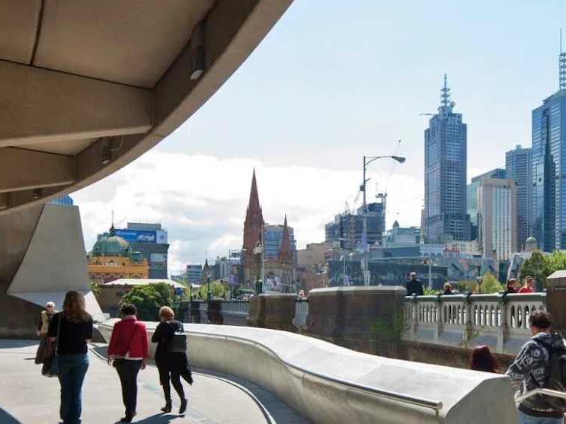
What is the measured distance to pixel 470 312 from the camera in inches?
585

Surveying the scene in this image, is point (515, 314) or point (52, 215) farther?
point (52, 215)

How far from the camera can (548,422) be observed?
579 centimetres

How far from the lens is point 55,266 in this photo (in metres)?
29.5

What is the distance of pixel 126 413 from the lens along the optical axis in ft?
30.8

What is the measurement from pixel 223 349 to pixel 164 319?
489 cm

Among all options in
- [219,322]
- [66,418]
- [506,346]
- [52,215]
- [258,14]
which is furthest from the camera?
[219,322]

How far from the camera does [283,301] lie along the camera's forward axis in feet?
78.3

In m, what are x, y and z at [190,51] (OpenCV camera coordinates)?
(-0.98, -1.75, 7.63)

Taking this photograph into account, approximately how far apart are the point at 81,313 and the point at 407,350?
1053 cm

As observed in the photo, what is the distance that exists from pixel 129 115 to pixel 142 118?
6.6 inches

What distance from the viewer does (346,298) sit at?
19687mm

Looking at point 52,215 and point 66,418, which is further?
point 52,215

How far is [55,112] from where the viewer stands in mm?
8746

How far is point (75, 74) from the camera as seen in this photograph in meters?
8.86

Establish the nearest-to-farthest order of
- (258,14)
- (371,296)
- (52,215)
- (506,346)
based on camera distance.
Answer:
(258,14) < (506,346) < (371,296) < (52,215)

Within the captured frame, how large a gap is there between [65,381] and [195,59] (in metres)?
4.30

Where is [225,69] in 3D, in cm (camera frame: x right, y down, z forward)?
(-56, -143, 698)

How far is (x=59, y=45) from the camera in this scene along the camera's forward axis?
25.2 feet

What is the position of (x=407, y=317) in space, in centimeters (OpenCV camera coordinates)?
(333, 282, 1794)

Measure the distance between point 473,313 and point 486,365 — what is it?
8.50 m

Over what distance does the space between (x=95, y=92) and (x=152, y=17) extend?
7.76ft
